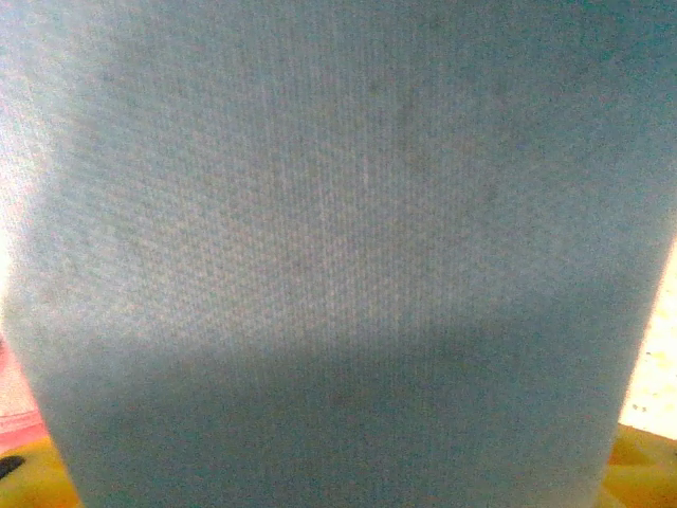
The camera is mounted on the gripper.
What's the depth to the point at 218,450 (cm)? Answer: The depth is 5.8 centimeters.
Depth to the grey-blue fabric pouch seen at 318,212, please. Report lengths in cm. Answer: Its depth is about 4.9 centimeters.
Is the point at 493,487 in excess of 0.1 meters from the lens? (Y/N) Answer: N.
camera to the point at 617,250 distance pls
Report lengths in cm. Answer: Somewhere near 5.1 centimeters.
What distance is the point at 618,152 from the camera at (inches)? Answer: The depth is 1.9 inches.
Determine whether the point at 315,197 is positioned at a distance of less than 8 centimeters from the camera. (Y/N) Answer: Y.
